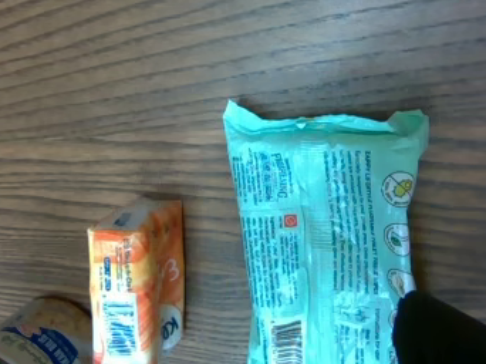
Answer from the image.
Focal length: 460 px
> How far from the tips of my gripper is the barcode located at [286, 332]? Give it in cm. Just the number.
12.1
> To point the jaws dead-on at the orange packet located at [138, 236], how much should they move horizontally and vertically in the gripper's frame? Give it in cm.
1.6 to the left, 4.1 down
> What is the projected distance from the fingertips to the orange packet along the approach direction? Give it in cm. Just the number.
8.2
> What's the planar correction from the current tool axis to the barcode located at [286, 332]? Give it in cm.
4.6 to the right, 8.4 down
